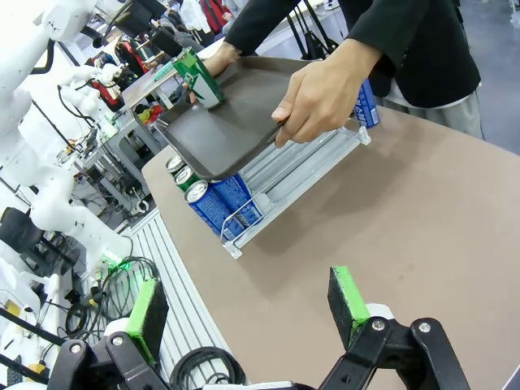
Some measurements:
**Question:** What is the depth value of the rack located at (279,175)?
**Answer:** 0.654 meters

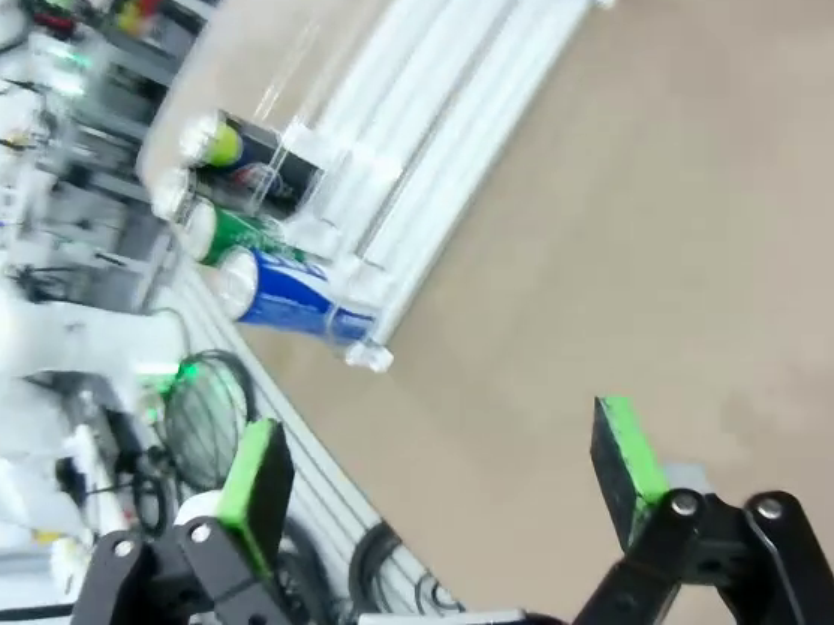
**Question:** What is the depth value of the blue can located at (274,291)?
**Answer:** 0.359 meters

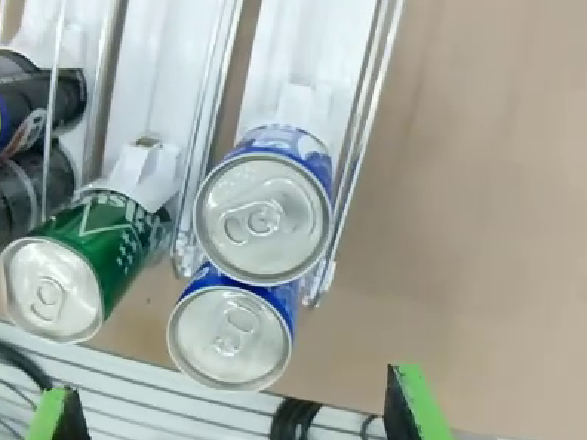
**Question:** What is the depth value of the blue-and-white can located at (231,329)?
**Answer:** 0.213 meters

